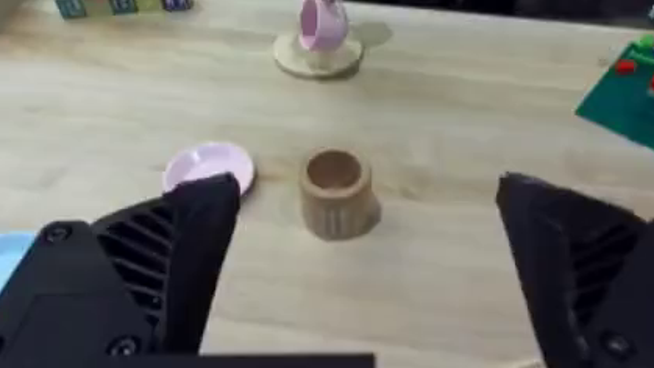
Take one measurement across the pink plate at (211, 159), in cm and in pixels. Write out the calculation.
True span: about 7.8 cm
Edge pixels: (168, 165), (253, 169)
Span in the image = sqrt((253 - 168)^2 + (169 - 165)^2) = 85 px
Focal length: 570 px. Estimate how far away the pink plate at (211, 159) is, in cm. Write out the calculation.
Distance from the camera = focal length * true span / span in the image = 570 * 7.8 / 85 = 52.3 cm
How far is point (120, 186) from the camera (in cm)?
51.3
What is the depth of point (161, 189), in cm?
51.2
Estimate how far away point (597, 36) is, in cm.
68.4
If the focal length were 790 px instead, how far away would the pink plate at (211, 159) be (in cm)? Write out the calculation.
Distance from the camera = focal length * true span / span in the image = 790 * 7.8 / 85 = 72.5 cm
